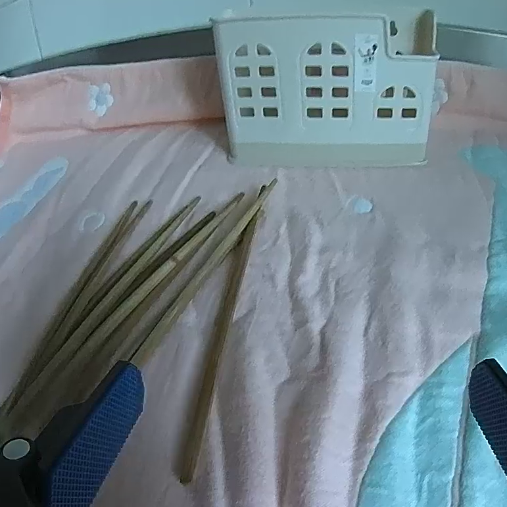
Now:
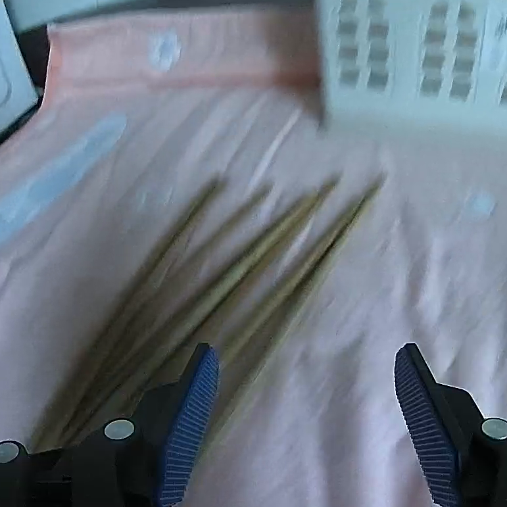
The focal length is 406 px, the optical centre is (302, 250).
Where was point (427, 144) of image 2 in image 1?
[317, 162]
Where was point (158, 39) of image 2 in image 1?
[94, 90]
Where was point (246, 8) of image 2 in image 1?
[168, 59]
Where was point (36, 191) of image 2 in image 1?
out of view
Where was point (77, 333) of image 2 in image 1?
[30, 328]
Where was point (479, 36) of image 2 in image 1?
[350, 67]
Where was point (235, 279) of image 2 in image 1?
[153, 277]
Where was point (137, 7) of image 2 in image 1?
[75, 62]
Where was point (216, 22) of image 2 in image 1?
[143, 72]
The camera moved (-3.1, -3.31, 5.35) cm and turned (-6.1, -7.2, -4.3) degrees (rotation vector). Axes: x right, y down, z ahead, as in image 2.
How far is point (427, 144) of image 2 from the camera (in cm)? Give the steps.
Match in image 1: (317, 162)
Lens distortion: too large to triangulate
Depth ≈ 30.1 cm
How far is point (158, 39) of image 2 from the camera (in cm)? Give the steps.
Match in image 1: (94, 90)
Lens distortion: too large to triangulate
Depth ≈ 40.9 cm
